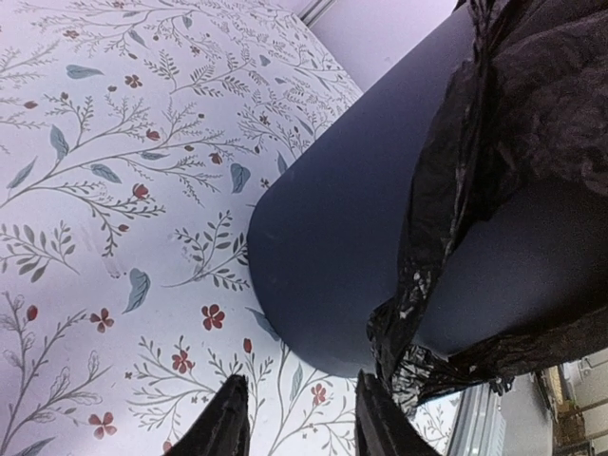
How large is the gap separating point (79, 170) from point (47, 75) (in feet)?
0.302

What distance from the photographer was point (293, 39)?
0.518 metres

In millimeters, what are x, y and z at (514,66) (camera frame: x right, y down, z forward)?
(62, -46, 72)

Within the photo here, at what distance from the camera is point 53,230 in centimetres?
14.3

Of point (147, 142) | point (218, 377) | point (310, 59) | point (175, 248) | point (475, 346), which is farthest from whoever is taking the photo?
point (310, 59)

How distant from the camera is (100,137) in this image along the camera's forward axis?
0.188 metres

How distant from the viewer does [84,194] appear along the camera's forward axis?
0.541 feet

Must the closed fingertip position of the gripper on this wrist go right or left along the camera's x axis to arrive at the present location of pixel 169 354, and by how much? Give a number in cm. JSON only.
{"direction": "left", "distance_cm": 7.3}

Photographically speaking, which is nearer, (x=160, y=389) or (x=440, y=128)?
(x=440, y=128)

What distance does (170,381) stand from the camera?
15.2 centimetres

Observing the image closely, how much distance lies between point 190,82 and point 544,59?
0.947 feet

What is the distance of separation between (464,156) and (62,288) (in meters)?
0.186

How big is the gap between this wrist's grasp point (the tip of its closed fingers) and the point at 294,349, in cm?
12.1

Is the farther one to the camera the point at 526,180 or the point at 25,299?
the point at 25,299

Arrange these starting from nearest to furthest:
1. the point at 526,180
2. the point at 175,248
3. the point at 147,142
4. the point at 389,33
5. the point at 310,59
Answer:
the point at 526,180 → the point at 175,248 → the point at 147,142 → the point at 310,59 → the point at 389,33

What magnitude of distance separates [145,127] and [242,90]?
0.466 ft

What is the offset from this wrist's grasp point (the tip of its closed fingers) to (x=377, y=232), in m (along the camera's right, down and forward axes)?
(0.031, -0.048, 0.037)

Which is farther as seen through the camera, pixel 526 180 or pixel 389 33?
pixel 389 33

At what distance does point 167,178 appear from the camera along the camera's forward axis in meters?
0.214

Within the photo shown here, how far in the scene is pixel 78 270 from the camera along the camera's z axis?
0.145 metres

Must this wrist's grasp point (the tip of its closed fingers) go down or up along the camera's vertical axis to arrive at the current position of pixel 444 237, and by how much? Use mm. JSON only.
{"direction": "up", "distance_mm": 47}

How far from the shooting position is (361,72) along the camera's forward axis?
666mm

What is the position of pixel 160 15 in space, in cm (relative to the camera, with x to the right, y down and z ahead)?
(-16.2, -23.9, 29.5)

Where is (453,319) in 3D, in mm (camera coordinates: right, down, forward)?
(56, 35, 107)

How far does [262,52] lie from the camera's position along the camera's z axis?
1.343 ft

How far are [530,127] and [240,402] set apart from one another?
116mm

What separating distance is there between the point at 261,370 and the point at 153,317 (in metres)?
0.077
